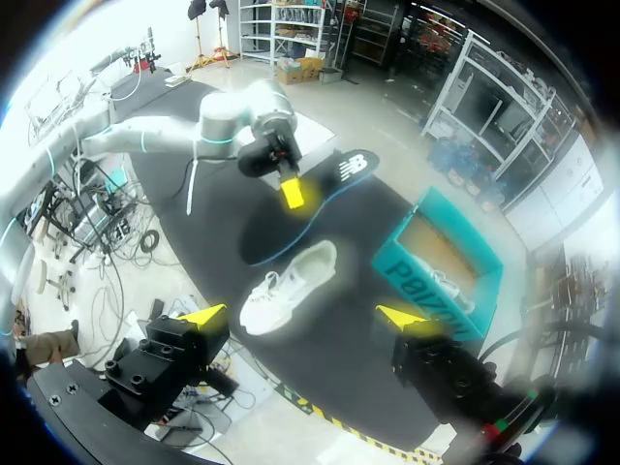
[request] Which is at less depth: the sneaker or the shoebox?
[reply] I'd say the sneaker.
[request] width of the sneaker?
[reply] 0.095 m, roughly.
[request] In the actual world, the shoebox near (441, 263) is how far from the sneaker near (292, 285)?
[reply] The distance is about 0.527 m.
